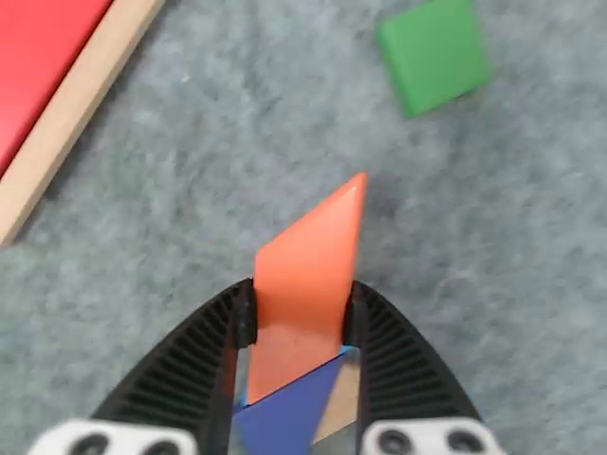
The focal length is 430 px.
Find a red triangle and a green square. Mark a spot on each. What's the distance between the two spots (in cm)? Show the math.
Red triangle: pixel (38, 48), depth ≈ 13.0 cm
Green square: pixel (435, 56), depth ≈ 16.0 cm
Difference across the image ≈ 13.0 cm
Depth difference = 16.0 − 13.0 = 3.0 cm
Distance = √(difference across the image² + depth difference²) = √(13.0² + 3.0²) = 13.3 cm
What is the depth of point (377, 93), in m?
0.17
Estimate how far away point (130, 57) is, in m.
0.15
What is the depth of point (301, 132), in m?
0.16
